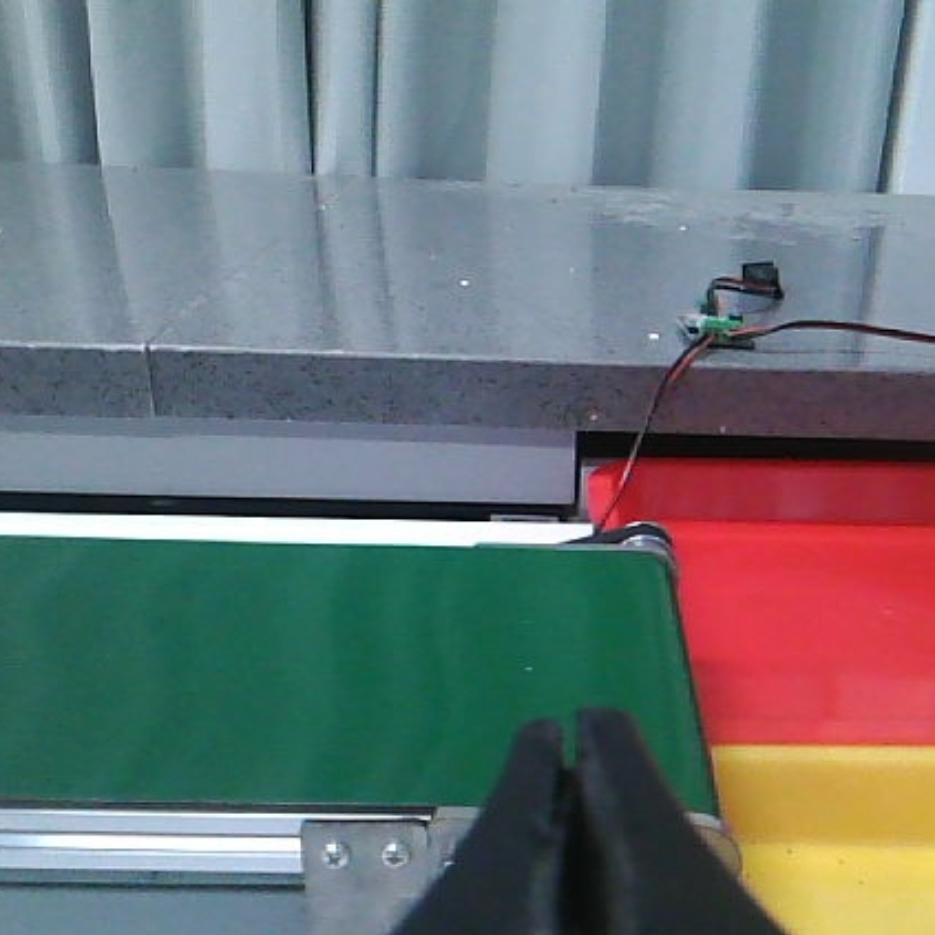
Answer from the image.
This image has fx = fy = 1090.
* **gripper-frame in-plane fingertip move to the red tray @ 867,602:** 14cm right / 16cm down.
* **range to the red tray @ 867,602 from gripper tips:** 44cm.
